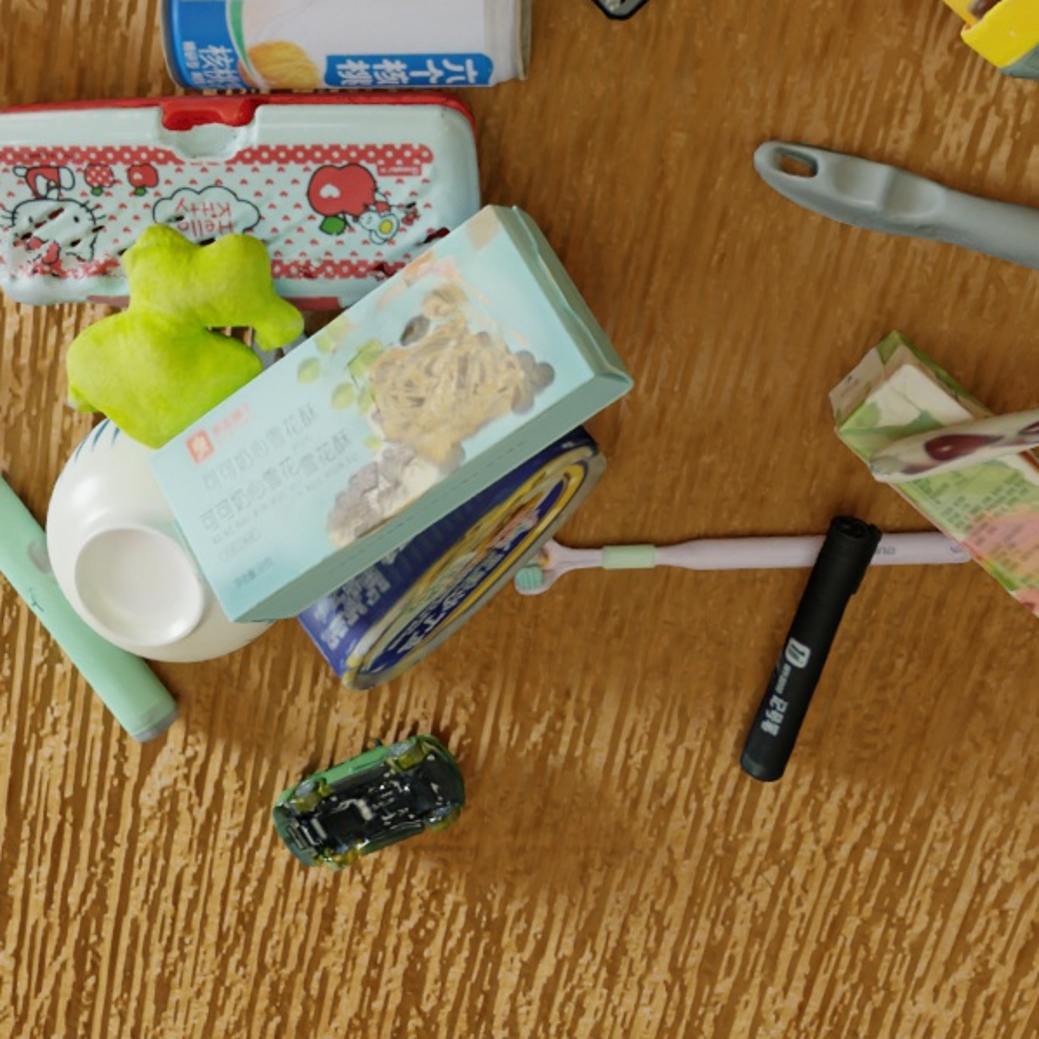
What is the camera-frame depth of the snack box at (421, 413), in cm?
59.2
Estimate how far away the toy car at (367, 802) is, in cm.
72.7
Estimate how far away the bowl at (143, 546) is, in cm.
68.1
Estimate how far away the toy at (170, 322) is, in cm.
62.0
